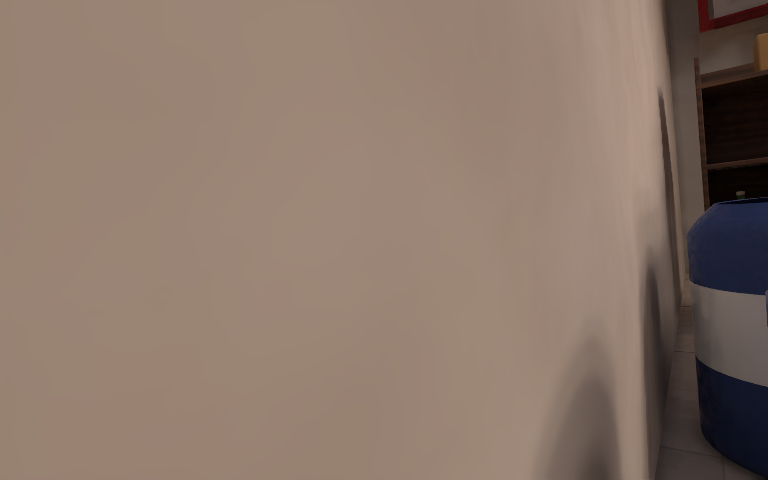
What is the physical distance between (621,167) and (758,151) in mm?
1919

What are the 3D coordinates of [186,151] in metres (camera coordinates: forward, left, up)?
(0.150, 0.068, 0.031)

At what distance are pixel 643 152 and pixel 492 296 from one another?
1.355 meters

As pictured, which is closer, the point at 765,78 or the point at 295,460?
the point at 295,460

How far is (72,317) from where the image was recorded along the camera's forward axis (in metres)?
0.120

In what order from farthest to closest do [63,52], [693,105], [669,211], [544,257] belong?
[693,105] > [669,211] > [544,257] > [63,52]

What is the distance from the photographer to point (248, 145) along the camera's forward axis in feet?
0.560

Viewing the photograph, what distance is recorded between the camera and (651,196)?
156.3 centimetres

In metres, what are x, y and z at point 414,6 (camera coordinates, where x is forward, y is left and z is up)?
(0.281, -0.020, 0.152)

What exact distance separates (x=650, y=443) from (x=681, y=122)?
11.172ft

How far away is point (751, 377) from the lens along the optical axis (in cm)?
110.0

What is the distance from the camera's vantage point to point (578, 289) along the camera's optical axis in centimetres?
59.5

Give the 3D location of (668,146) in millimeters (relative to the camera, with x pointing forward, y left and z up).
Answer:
(2700, -1774, 583)

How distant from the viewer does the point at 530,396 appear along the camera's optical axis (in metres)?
0.415

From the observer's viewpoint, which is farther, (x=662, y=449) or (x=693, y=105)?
(x=693, y=105)

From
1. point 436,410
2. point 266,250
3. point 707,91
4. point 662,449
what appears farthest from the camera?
point 707,91

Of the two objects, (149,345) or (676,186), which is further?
(676,186)

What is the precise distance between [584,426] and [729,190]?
8.032 ft

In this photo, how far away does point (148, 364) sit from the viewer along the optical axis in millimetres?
136

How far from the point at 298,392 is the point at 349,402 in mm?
35

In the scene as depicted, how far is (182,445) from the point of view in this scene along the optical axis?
14.3 centimetres

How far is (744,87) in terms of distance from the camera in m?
2.108

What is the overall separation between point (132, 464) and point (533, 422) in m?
0.378
